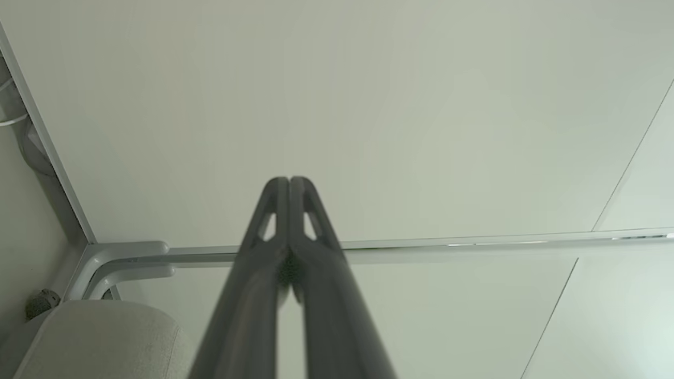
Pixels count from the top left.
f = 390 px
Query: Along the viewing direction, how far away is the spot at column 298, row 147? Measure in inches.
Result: 30.2 inches
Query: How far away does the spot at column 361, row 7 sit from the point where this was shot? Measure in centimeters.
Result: 61.5 centimeters
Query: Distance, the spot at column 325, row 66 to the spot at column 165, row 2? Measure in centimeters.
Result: 27.9 centimeters
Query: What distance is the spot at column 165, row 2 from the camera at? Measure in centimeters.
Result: 57.4 centimeters
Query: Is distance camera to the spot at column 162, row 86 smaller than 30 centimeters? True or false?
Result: false
